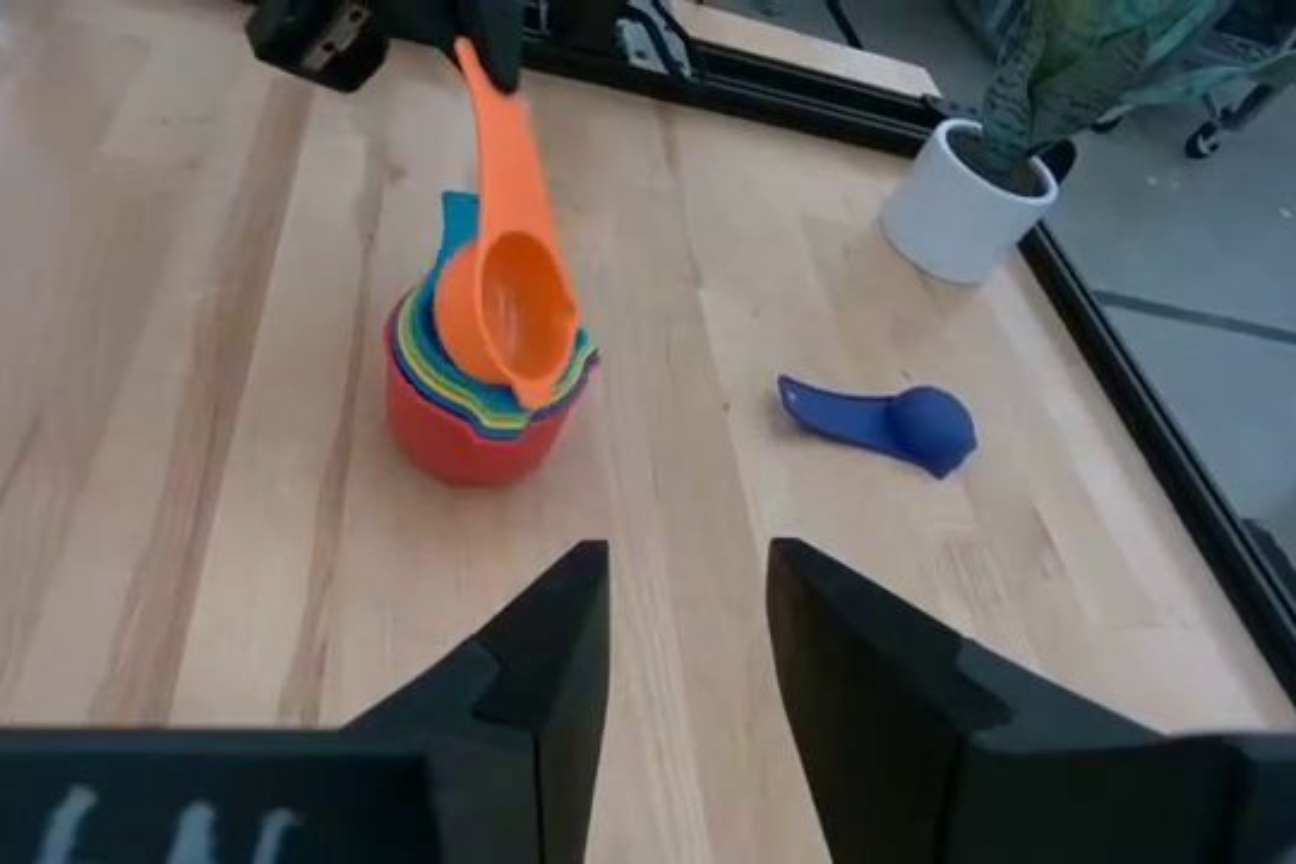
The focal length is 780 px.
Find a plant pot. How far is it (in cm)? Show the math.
Location: (970, 198)
Edge pixels: (913, 167), (1019, 242)
Size in the image = sqrt((1019 - 913)^2 + (242 - 167)^2) = 130 px
Actual size: about 8.8 cm
Depth = focal length * actual size / size in the image = 780 * 8.8 / 130 = 52.8 cm
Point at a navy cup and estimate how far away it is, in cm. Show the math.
Location: (891, 421)
Edge pixels: (778, 377), (976, 446)
Size in the image = sqrt((976 - 778)^2 + (446 - 377)^2) = 210 px
Actual size: about 11.7 cm
Depth = focal length * actual size / size in the image = 780 * 11.7 / 210 = 43.5 cm
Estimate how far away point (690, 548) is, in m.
0.355
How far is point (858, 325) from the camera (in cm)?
49.4
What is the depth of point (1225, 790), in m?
0.035
